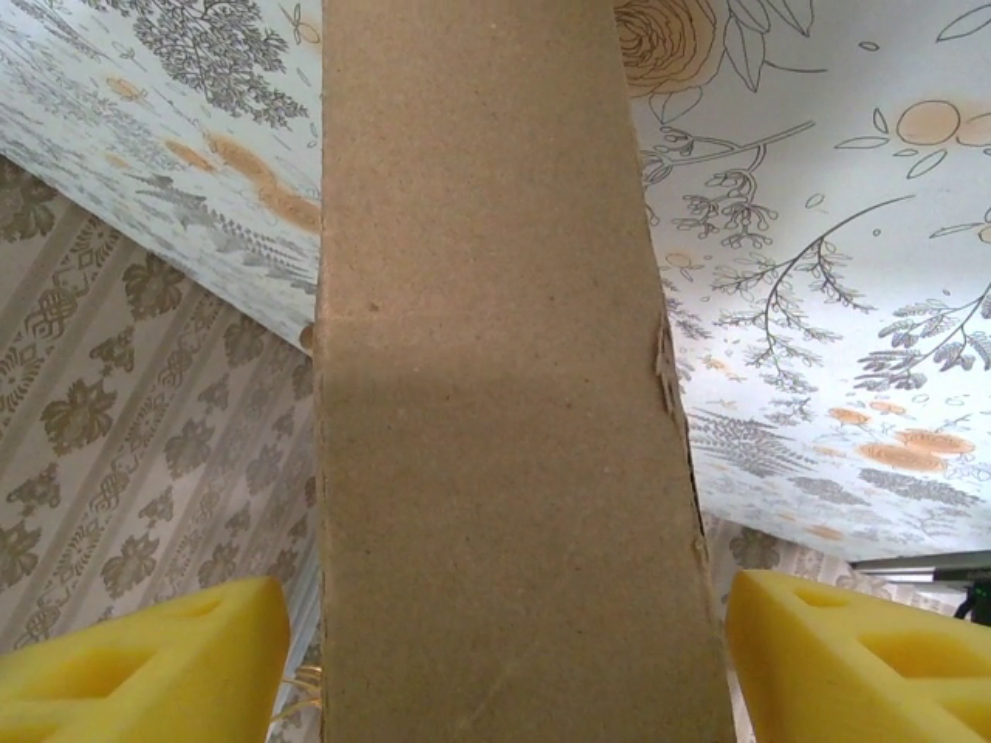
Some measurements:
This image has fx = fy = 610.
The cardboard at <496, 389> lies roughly 4 cm from the fingertips.
